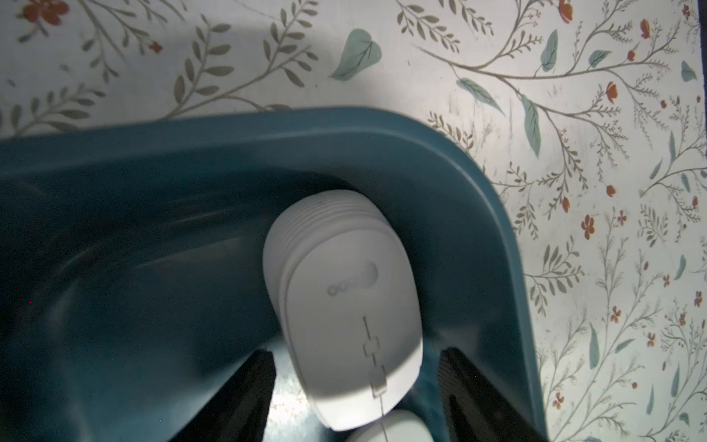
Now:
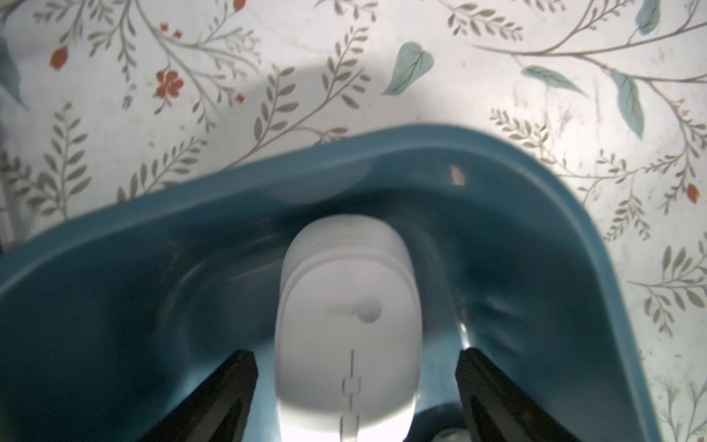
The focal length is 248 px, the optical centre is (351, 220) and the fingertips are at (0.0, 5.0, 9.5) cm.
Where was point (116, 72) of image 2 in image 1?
out of view
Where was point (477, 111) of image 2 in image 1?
[418, 111]
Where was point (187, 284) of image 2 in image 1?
[68, 272]
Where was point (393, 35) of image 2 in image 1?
[344, 17]
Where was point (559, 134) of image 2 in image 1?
[481, 144]
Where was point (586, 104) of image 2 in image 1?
[502, 121]
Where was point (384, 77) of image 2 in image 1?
[332, 60]
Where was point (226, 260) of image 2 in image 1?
[130, 241]
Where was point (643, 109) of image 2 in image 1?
[540, 133]
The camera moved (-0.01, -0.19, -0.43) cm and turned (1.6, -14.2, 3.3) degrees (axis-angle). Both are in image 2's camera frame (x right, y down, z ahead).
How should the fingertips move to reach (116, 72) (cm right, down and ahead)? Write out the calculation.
Match in image 1: out of view, so can't triangulate
Depth ≈ 11.4 cm
Right of the camera ≈ -10.9 cm
Down from the camera ≈ -6.4 cm
Offset = (right, down, depth) - fingertips = (-10.9, -6.4, 11.4) - (0.0, 5.0, 9.5) = (-10.9, -11.4, 1.9) cm
Would the fingertips close on that exact spot? no
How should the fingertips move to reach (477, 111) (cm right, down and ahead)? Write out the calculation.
Match in image 1: (418, 111)
Lens distortion: small
Without the rotation = (418, 111) rotated by (-1.6, 14.2, -3.3) degrees = (482, 103)
Disparity in y = 103 - 111 = -8 px, too small to triangulate
Depth ≈ 12.9 cm
Right of the camera ≈ 6.6 cm
Down from the camera ≈ -5.3 cm
Offset = (right, down, depth) - fingertips = (6.6, -5.3, 12.9) - (0.0, 5.0, 9.5) = (6.6, -10.3, 3.4) cm
Would the fingertips close on that exact spot? no
